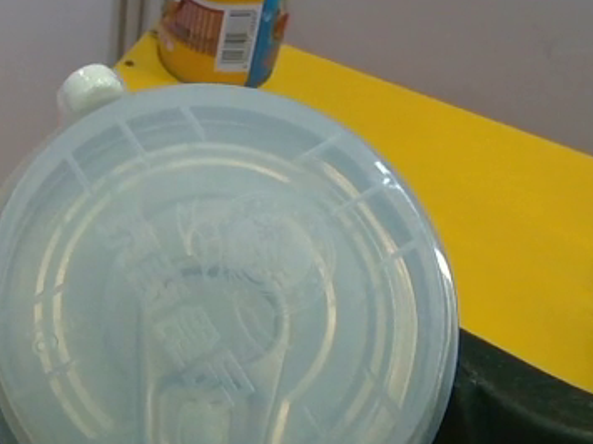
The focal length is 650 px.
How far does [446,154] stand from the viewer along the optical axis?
345 mm

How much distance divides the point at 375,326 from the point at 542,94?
21.77 inches

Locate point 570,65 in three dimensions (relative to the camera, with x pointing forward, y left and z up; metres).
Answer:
(0.565, -0.225, 0.130)

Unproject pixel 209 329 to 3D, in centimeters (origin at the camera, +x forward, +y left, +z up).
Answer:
(8.5, 1.1, -1.4)

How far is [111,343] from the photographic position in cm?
8.2

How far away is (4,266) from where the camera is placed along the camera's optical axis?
0.083m

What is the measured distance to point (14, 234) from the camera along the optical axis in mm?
84

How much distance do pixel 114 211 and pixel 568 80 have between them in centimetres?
56.0

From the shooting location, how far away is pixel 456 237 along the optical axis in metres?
0.307

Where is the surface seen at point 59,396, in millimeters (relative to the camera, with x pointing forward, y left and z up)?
(79, 30, -22)

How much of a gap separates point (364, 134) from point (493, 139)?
0.075m

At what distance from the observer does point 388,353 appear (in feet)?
0.296

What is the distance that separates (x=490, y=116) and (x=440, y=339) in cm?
56.4

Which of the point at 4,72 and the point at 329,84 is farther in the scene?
the point at 4,72

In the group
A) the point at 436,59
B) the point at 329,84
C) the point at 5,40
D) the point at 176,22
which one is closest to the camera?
the point at 176,22

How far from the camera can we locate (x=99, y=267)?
8.5cm

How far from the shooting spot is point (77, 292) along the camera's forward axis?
3.29 inches

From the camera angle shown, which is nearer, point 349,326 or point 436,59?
point 349,326

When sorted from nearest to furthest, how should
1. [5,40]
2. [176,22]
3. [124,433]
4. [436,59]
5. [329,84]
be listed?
[124,433]
[176,22]
[329,84]
[5,40]
[436,59]

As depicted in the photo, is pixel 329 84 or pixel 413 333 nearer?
pixel 413 333

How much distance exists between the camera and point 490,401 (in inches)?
3.20

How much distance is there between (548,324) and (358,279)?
0.715 feet
